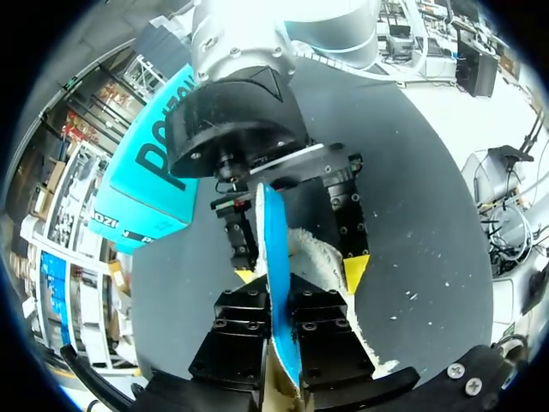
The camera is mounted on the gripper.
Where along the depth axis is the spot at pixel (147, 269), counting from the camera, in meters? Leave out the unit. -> 0.301
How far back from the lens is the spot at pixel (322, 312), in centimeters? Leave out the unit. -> 7.5
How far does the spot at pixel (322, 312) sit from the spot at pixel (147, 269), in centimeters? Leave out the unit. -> 38.8
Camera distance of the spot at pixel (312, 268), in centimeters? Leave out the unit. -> 12.7
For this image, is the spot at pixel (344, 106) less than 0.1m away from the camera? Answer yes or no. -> no
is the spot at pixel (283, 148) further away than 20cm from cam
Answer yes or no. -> no
